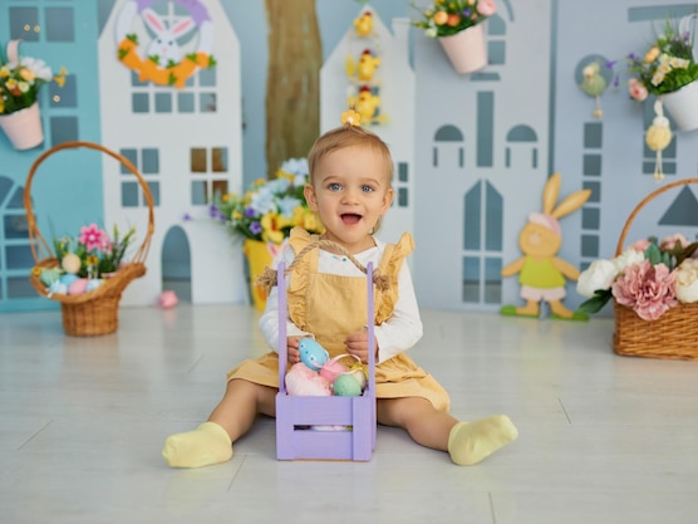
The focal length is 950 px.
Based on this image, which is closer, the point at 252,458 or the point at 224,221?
the point at 252,458

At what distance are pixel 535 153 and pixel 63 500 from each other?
2.33m

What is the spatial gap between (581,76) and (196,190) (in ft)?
5.22

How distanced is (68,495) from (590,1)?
102 inches

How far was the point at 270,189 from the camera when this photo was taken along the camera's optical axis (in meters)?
3.68

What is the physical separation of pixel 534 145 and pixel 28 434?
216 cm

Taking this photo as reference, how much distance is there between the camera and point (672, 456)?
6.96 feet

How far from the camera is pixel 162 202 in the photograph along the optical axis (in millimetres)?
3900

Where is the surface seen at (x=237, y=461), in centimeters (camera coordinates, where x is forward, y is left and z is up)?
(212, 25, -44)

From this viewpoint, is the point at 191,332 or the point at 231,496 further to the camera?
the point at 191,332

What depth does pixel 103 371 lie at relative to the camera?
2.92 metres

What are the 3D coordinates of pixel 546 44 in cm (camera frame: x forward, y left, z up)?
(359, -75, 82)

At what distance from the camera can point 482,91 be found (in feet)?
12.0

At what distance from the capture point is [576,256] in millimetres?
3650

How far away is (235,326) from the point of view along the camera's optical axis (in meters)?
3.55

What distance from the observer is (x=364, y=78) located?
145 inches

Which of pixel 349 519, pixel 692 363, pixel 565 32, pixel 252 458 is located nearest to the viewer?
pixel 349 519

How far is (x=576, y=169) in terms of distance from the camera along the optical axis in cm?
361

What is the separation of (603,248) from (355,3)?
143cm

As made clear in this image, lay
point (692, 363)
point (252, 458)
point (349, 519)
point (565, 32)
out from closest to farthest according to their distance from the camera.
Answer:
1. point (349, 519)
2. point (252, 458)
3. point (692, 363)
4. point (565, 32)

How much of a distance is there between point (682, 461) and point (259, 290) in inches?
79.6

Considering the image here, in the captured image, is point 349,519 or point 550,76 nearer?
point 349,519

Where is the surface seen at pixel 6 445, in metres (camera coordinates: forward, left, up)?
(2.24, 0.80, -0.43)
